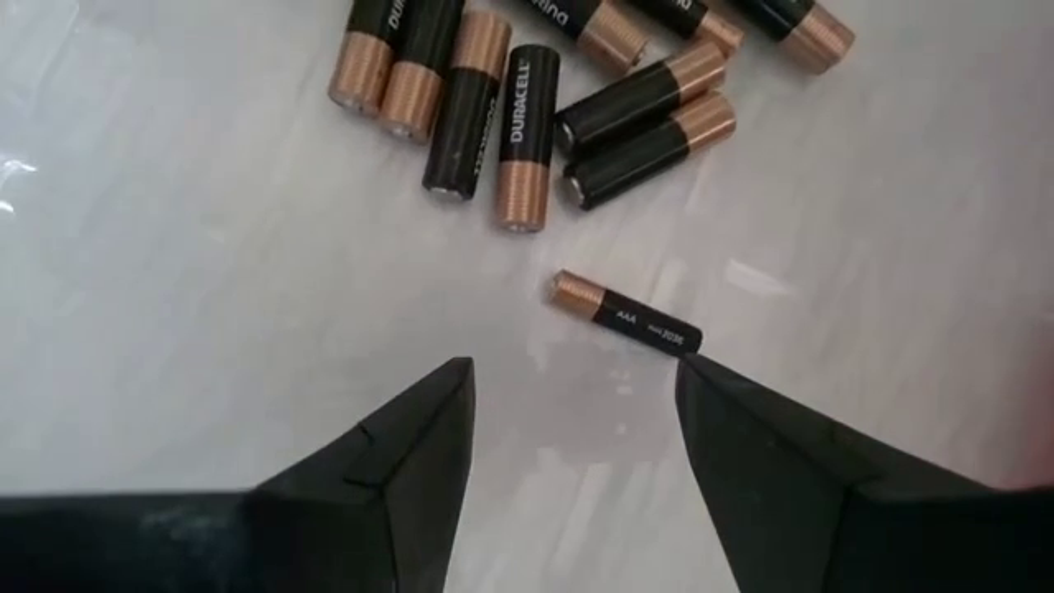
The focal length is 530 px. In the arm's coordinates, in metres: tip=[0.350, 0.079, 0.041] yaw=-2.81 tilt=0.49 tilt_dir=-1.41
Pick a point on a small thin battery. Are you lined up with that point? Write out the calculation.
Small thin battery: pixel (590, 302)
Spot straight below the gripper: (549, 377)
Offset right in the picture: about 0.009 m
Offset up in the picture: about 0.020 m
Picture right, in the arm's axes = (cos(yaw), sin(yaw)) = (cos(-2.81), sin(-2.81)) = (-0.946, -0.326)
Picture up, in the arm's axes = (-sin(yaw), cos(yaw)) = (0.326, -0.946)
Move = offset right * picture right + offset up * picture up = 0.009 * (-0.946, -0.326) + 0.020 * (0.326, -0.946) = (-0.002, -0.022) m
Goal = tip + move = (0.350, 0.079) + (-0.002, -0.022) = (0.348, 0.057) m
Length of the move = sqrt((-0.002)^2 + (-0.022)^2) = 0.022 m
Lined up (within 0.02 m)? 0.022 >= 0.02, so no
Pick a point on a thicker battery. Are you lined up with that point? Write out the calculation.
Thicker battery: pixel (415, 63)
Spot straight below the gripper: (549, 377)
Offset right in the picture: about -0.037 m
Offset up in the picture: about 0.079 m
Picture right, in the arm's axes = (cos(yaw), sin(yaw)) = (cos(-2.81), sin(-2.81)) = (-0.946, -0.326)
Picture up, in the arm's axes = (-sin(yaw), cos(yaw)) = (0.326, -0.946)
Move = offset right * picture right + offset up * picture up = -0.037 * (-0.946, -0.326) + 0.079 * (0.326, -0.946) = (0.061, -0.063) m
Goal = tip + move = (0.350, 0.079) + (0.061, -0.063) = (0.411, 0.016) m
Length of the move = sqrt(0.061^2 + (-0.063)^2) = 0.088 m
Lined up (within 0.02 m)? 0.088 >= 0.02, so no
